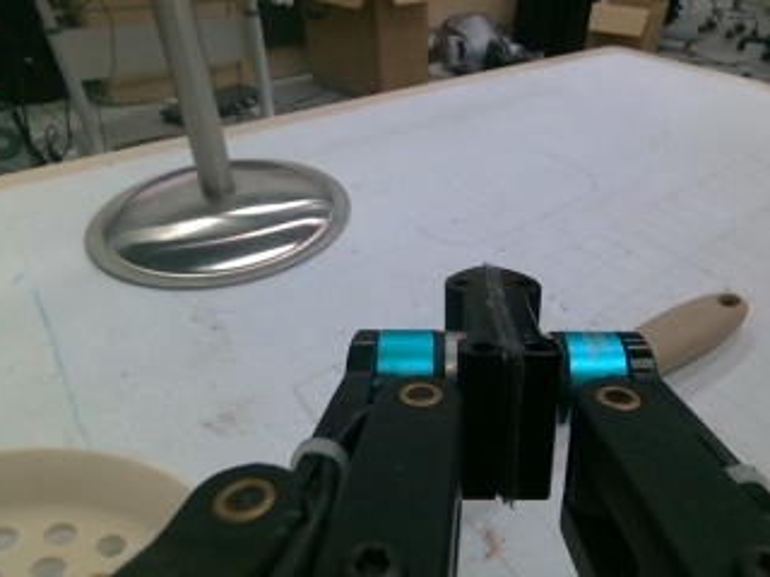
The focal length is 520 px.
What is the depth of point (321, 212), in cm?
31.3
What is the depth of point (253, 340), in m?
0.233
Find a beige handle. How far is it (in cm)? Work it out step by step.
Pixel: (684, 332)
Opposite edges: (684, 304), (709, 350)
Size in the image = sqrt((709 - 684)^2 + (350 - 304)^2) = 52 px
Actual size: about 2.3 cm
Distance = focal length * actual size / size in the image = 520 * 2.3 / 52 = 23.0 cm
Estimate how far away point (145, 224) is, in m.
0.287
